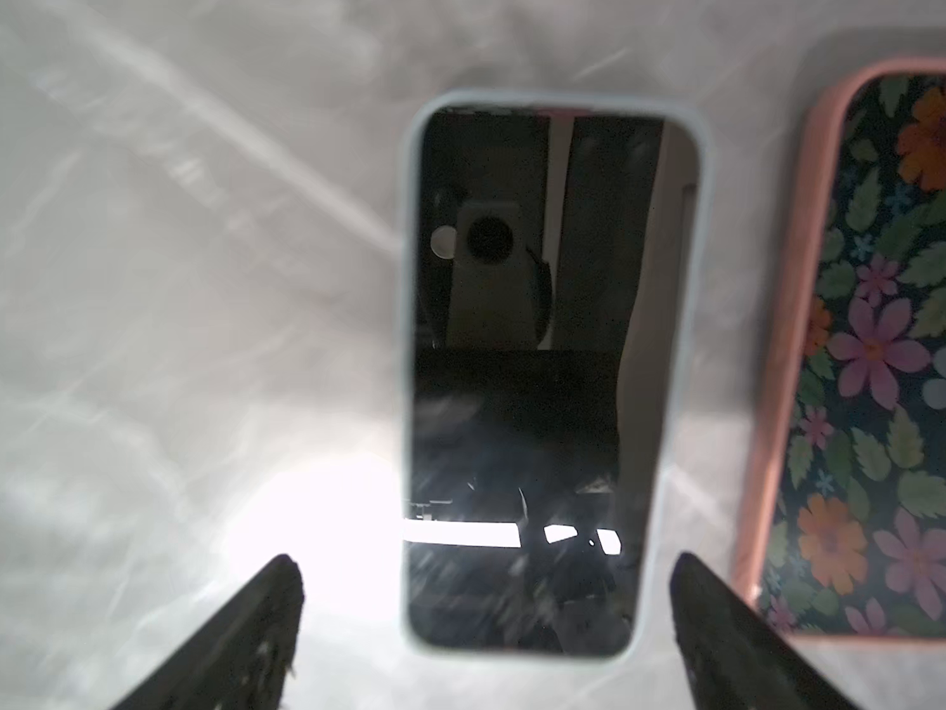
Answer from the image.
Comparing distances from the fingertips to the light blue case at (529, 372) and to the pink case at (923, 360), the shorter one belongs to the light blue case.
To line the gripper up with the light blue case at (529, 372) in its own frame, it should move 16 mm to the right and 22 mm up.
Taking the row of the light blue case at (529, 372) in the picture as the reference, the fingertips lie below it.
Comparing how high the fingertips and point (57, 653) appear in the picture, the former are higher.
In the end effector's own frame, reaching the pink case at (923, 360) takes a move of 122 mm to the right, 29 mm up and 38 mm forward.
